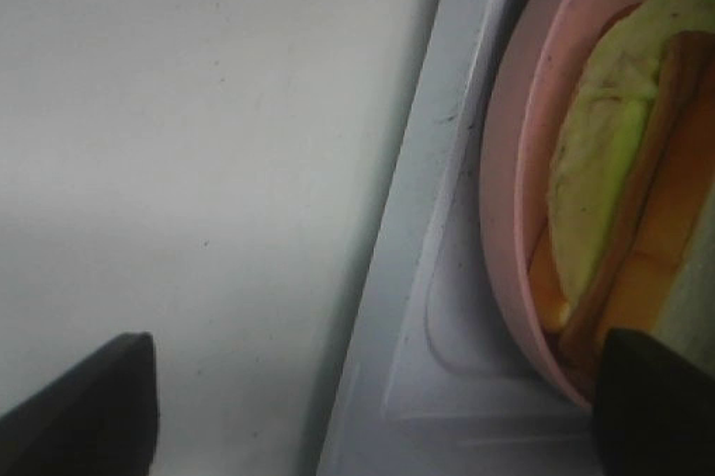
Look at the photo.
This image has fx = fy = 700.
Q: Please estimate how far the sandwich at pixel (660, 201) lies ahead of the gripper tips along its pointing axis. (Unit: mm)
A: Roughly 134 mm
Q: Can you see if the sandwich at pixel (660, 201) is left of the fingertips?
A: No
